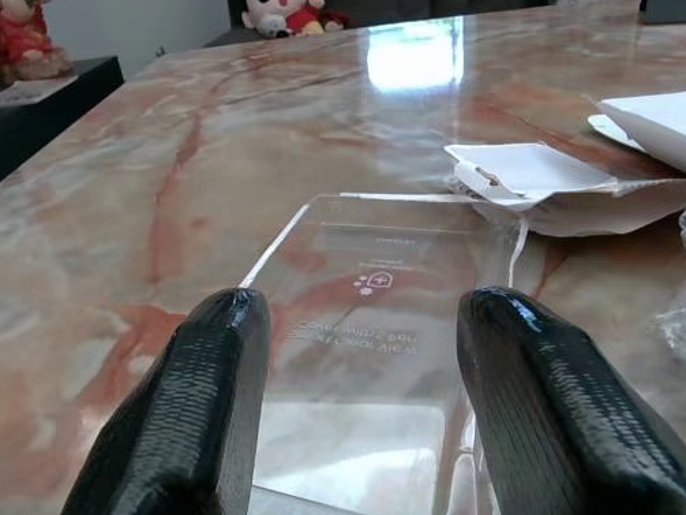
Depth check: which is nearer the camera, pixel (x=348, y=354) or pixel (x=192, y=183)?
Pixel (x=348, y=354)
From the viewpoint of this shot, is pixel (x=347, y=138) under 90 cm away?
Yes
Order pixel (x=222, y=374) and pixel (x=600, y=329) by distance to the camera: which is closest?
Pixel (x=222, y=374)
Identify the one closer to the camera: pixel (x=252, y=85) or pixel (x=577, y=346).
Pixel (x=577, y=346)
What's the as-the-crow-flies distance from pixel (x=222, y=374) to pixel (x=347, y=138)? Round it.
36 cm
